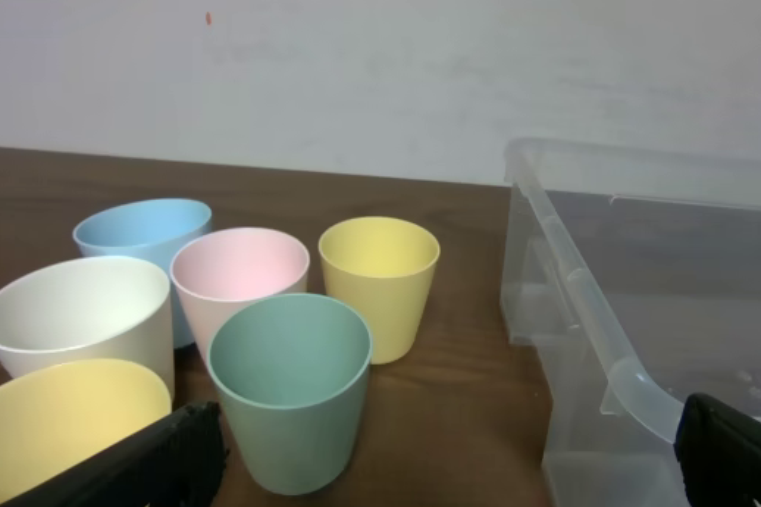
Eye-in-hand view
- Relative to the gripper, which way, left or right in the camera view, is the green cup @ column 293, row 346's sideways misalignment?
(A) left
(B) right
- A
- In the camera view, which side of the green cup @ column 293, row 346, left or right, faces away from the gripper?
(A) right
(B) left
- B
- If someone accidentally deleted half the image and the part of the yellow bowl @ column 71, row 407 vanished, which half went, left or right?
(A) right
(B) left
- B
